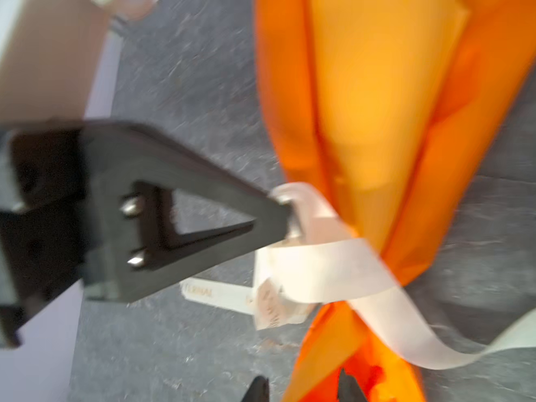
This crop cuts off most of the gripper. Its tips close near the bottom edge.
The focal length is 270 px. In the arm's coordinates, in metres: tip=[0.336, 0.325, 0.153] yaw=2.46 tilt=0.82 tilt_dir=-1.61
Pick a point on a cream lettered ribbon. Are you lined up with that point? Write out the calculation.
Cream lettered ribbon: pixel (336, 261)
Spot straight below the gripper: (376, 343)
Error right in the picture ≈ -0.002 m
Error up in the picture ≈ 0.044 m
Picture right, in the arm's axes = (cos(yaw), sin(yaw)) = (cos(2.46), sin(2.46)) = (-0.777, 0.630)
Picture up, in the arm's axes = (-sin(yaw), cos(yaw)) = (-0.630, -0.777)
Move = error right × picture right + error up × picture up = -0.002 × (-0.777, 0.630) + 0.044 × (-0.630, -0.777) = (-0.026, -0.035) m
Target = tip + move = (0.336, 0.325) + (-0.026, -0.035) = (0.310, 0.290) m
Length of the move = √((-0.026)² + (-0.035)²) = 0.044 m
Lined up (within 0.02 m)? 0.044 ≥ 0.02, so no
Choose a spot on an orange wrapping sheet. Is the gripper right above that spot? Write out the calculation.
Orange wrapping sheet: pixel (377, 106)
Spot straight below the gripper: (376, 343)
Error right in the picture ≈ 0.017 m
Error up in the picture ≈ 0.122 m
Picture right, in the arm's axes = (cos(yaw), sin(yaw)) = (cos(2.46), sin(2.46)) = (-0.777, 0.630)
Picture up, in the arm's axes = (-sin(yaw), cos(yaw)) = (-0.630, -0.777)
Move = error right × picture right + error up × picture up = 0.017 × (-0.777, 0.630) + 0.122 × (-0.630, -0.777) = (-0.090, -0.084) m
Target = tip + move = (0.336, 0.325) + (-0.090, -0.084) = (0.246, 0.241) m
Length of the move = √((-0.090)² + (-0.084)²) = 0.123 m
Lined up (within 0.02 m)? 0.123 ≥ 0.02, so no
